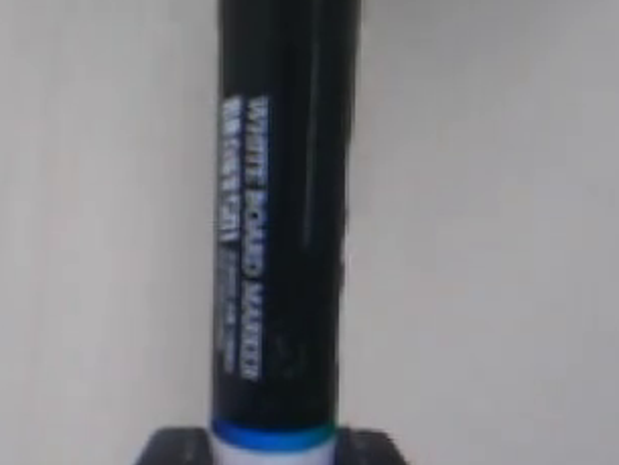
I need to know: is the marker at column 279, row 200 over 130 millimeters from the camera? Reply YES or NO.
NO
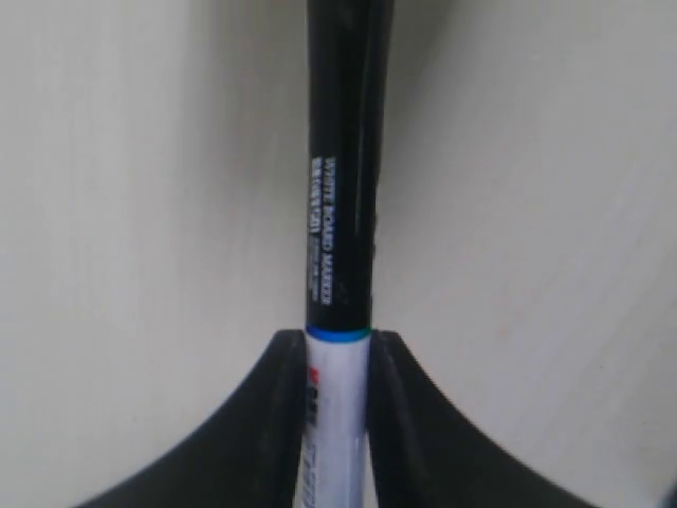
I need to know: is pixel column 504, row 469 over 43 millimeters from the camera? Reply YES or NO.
YES
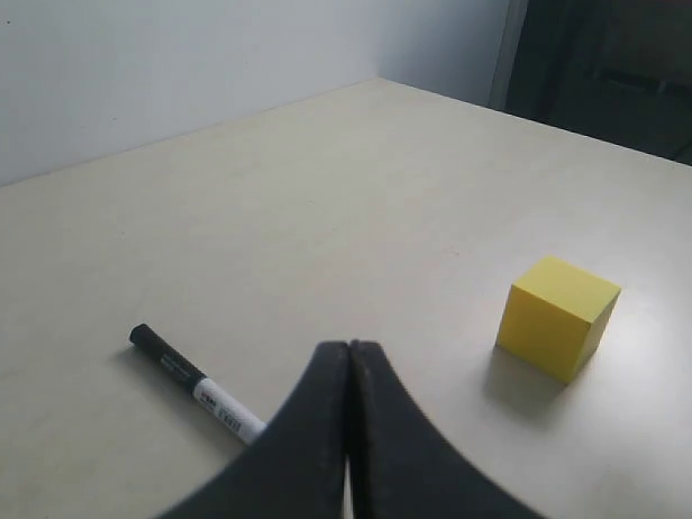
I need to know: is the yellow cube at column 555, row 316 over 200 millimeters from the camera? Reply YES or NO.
YES
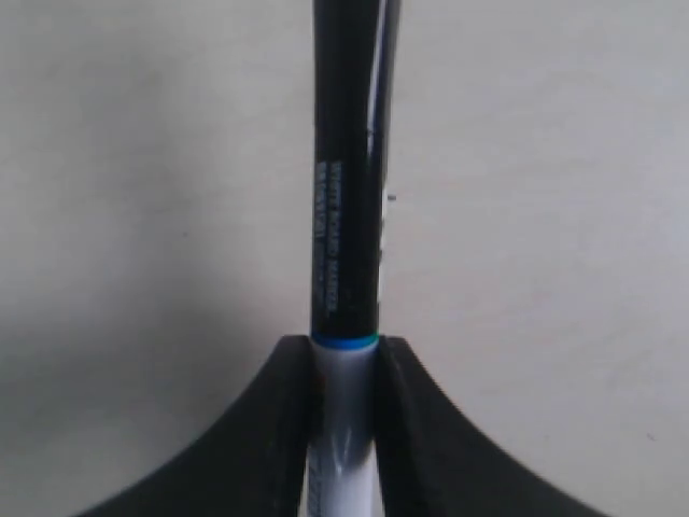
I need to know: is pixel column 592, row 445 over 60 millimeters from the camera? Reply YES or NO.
YES
